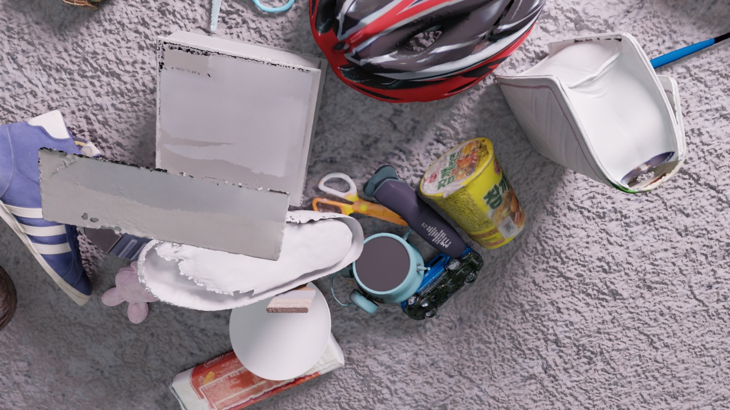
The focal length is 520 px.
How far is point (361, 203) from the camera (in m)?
0.650
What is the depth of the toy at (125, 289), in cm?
65.9
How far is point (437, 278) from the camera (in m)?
0.645
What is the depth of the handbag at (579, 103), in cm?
54.1
